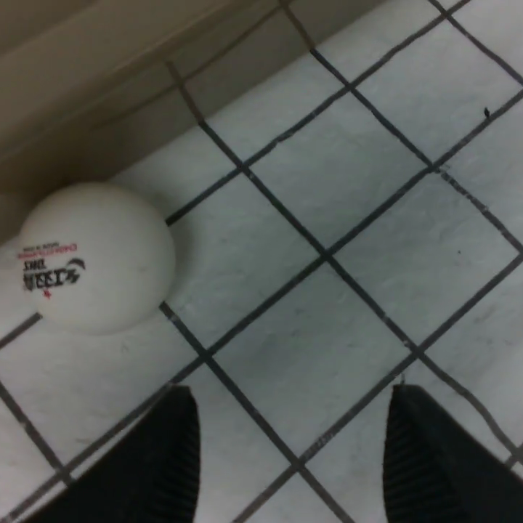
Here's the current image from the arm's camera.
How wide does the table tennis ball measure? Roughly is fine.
The table tennis ball has a width of 38 mm.
